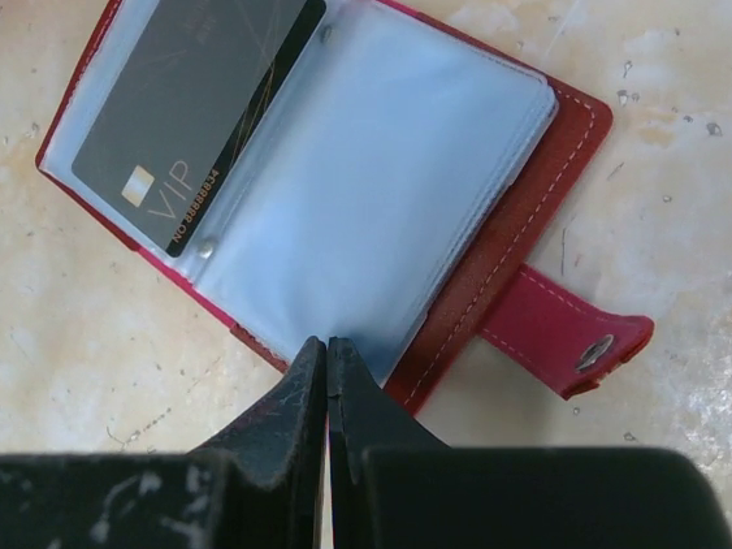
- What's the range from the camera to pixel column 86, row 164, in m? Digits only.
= 0.178
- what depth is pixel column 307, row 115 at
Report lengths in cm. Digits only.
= 15.4
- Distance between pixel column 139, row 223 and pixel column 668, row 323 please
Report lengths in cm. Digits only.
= 14.8
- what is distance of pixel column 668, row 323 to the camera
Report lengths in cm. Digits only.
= 13.2
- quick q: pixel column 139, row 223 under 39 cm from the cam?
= yes
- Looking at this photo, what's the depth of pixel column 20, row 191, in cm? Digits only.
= 20.2
